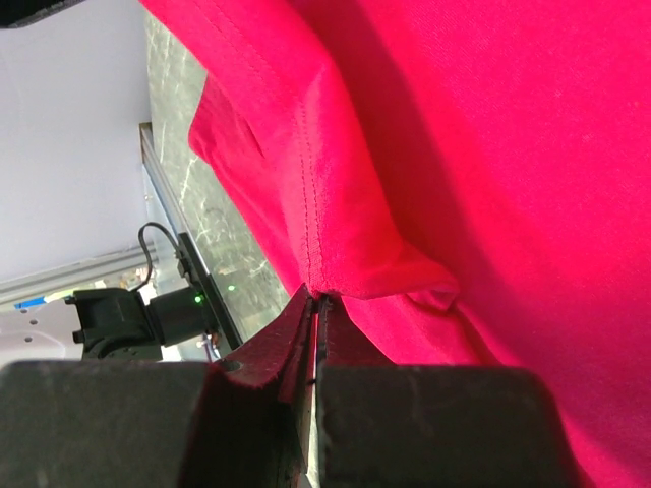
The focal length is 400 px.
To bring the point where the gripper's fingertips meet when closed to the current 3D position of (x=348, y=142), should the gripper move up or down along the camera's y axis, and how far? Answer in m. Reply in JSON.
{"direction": "up", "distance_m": 0.051}

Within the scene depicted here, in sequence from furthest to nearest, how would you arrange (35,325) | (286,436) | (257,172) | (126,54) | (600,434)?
1. (126,54)
2. (35,325)
3. (257,172)
4. (600,434)
5. (286,436)

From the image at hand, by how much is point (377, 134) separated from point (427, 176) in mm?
31

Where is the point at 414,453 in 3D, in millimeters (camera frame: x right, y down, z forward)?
(6, 16, 29)

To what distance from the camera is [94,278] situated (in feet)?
2.450

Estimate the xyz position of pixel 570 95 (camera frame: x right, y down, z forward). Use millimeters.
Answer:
(59, -36, 98)

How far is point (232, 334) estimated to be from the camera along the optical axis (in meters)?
0.455

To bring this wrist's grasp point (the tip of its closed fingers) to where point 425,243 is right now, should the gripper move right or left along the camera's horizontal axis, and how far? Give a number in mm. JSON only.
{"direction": "right", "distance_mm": 41}

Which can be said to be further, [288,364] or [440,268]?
[440,268]

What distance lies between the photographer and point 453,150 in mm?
134

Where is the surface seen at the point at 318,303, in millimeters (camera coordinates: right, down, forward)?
(-4, 19, 121)

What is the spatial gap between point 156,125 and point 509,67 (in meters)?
0.507

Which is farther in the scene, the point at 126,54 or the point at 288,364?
the point at 126,54

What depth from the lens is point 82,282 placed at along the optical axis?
0.737 m

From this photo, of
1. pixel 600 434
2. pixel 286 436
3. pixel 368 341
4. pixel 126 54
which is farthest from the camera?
pixel 126 54

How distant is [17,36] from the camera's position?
17.00 inches

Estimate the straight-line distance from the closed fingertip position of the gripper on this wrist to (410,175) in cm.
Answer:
5.6

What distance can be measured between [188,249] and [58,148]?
0.252 m

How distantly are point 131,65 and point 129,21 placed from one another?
5.7 centimetres

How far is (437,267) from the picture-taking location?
0.141m

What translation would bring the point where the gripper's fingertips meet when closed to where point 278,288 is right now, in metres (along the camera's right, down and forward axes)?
(-0.037, 0.017, 0.156)

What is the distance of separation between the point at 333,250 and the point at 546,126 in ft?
0.226

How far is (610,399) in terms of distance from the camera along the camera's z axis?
0.112 m

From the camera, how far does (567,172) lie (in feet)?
0.340

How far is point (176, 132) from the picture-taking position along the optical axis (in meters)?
0.437

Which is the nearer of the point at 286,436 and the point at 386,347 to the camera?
the point at 286,436

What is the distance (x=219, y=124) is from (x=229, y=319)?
9.75 inches
